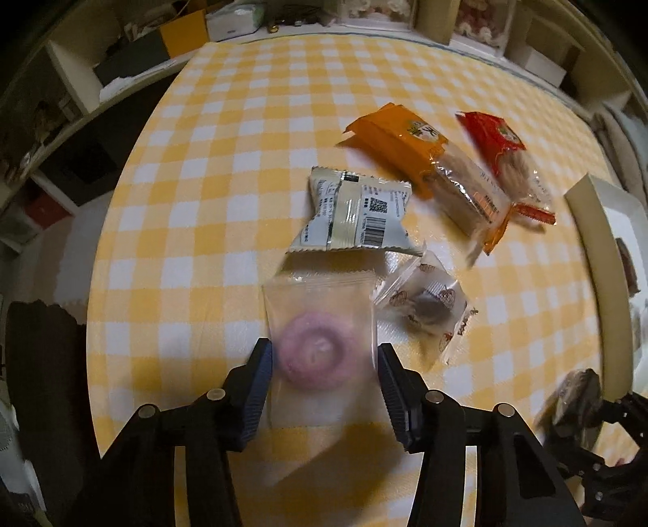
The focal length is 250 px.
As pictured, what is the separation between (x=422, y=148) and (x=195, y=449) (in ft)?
0.60

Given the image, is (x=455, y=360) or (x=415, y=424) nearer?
(x=415, y=424)

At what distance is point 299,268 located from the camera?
0.14m

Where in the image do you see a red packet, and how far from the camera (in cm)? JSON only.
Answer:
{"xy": [502, 150], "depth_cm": 15.6}

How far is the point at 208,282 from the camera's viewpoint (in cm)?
13.4

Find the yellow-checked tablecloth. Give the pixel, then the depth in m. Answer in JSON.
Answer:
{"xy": [227, 170], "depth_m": 0.160}

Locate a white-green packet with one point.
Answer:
(356, 215)

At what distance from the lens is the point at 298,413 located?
0.11m

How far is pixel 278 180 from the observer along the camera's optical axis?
0.16m

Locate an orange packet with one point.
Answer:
(409, 150)

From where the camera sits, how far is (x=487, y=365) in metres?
0.12

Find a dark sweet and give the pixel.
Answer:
(425, 308)

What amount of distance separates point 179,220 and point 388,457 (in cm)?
18.8

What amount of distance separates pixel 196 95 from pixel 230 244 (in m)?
0.20

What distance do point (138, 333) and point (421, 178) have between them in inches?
7.88

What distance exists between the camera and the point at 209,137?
0.569 feet

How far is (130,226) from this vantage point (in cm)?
14.5

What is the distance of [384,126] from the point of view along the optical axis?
0.14 metres

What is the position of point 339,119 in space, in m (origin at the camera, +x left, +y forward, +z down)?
(-0.014, 0.177, -0.127)

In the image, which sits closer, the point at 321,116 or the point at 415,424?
the point at 415,424

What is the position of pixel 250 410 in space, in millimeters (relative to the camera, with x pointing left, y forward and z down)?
(23, 72, 42)

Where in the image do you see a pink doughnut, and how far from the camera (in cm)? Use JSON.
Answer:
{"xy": [313, 324], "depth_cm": 11.8}

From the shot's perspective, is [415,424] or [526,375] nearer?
[415,424]
